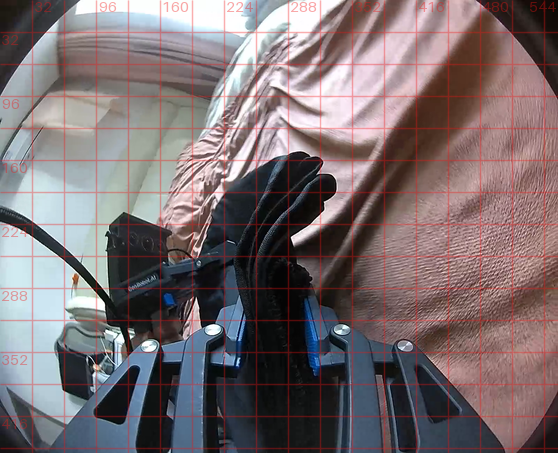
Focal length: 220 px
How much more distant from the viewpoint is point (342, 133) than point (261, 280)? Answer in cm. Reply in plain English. The gap is 9.2 cm.
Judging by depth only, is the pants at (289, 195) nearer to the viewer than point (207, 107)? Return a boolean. true
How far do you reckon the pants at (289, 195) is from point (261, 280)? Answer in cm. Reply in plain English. Straight line: 4.2 cm.
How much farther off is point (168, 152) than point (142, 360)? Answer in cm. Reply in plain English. Point (168, 152) is 116.6 cm farther back.
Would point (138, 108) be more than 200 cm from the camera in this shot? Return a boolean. false
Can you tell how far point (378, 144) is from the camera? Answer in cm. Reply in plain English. Depth: 14.4 cm.
